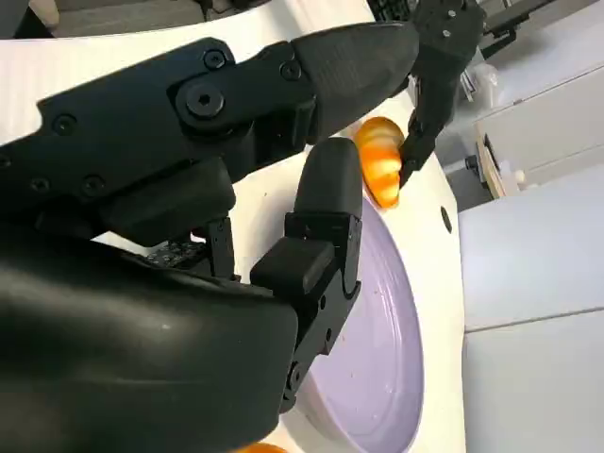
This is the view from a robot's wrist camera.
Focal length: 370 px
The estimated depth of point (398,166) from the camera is 0.435 m.
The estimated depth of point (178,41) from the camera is 0.245 m.
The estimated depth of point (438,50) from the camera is 0.328 m.
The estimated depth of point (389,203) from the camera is 0.462 m.
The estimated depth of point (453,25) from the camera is 0.328 m.
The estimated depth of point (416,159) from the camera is 0.435 m.
